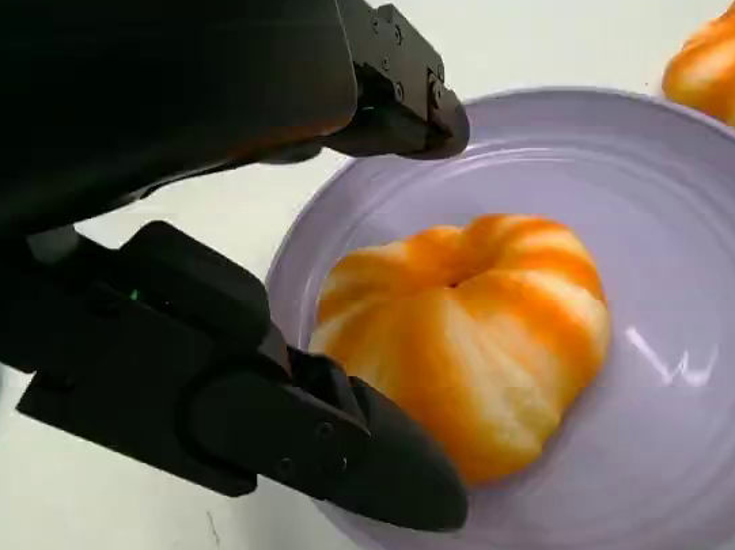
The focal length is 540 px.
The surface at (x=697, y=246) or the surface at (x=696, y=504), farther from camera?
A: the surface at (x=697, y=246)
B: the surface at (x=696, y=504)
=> A
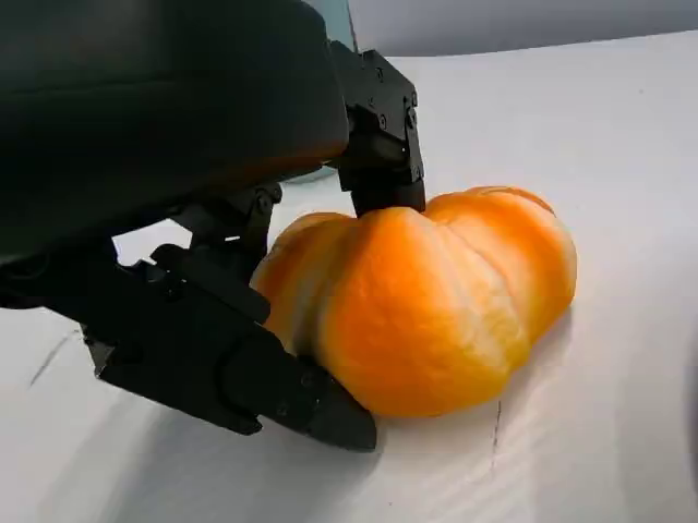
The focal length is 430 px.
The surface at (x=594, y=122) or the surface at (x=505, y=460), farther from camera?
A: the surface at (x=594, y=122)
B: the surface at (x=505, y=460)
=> A
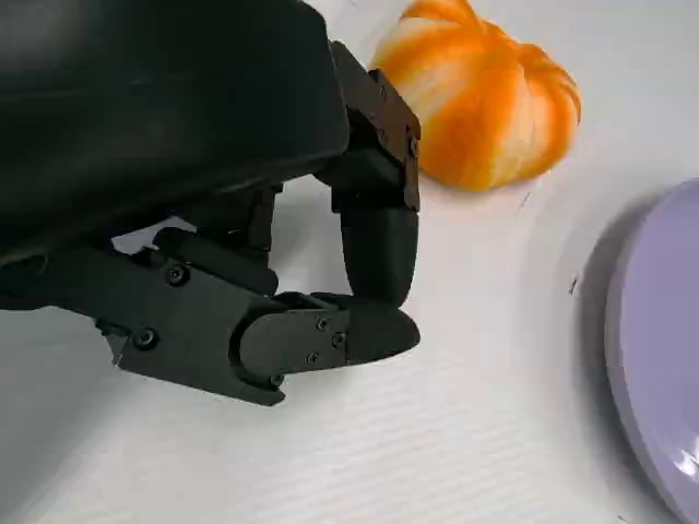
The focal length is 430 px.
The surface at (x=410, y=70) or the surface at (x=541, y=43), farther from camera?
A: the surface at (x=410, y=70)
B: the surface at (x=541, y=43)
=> B
